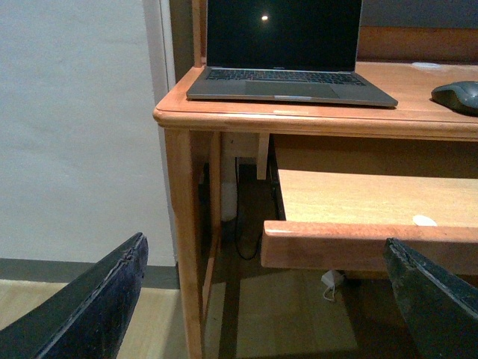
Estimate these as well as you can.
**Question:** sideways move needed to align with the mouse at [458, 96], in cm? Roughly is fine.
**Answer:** Right by 29 centimeters.

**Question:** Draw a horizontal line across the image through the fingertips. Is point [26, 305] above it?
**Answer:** No.

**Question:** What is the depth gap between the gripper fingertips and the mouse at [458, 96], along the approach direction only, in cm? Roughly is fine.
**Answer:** 33 centimeters.

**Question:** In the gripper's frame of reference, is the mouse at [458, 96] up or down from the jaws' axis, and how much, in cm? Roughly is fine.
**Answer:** Down by 3 centimeters.

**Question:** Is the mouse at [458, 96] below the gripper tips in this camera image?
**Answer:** No.

